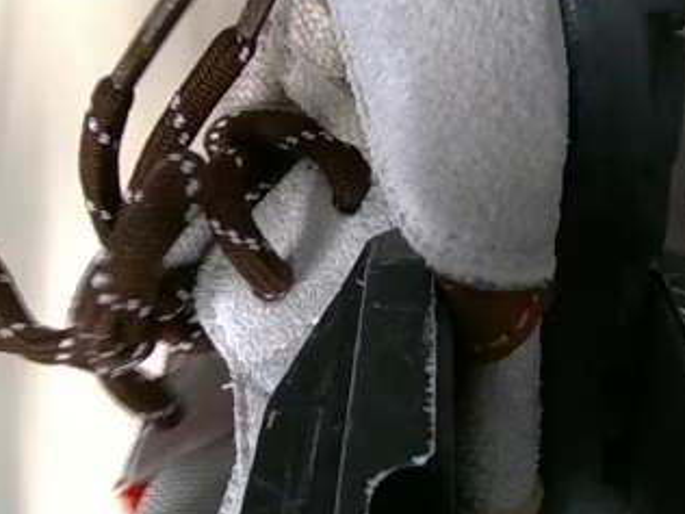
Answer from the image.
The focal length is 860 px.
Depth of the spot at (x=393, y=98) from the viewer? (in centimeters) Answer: 7.0 centimeters
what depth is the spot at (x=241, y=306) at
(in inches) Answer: 4.3 inches
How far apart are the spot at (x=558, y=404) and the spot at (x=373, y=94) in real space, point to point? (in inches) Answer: 1.4 inches
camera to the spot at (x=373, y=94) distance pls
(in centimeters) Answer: 7.2 centimeters
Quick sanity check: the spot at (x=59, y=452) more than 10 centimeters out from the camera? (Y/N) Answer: Y
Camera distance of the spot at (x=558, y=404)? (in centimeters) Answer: 8.2 centimeters
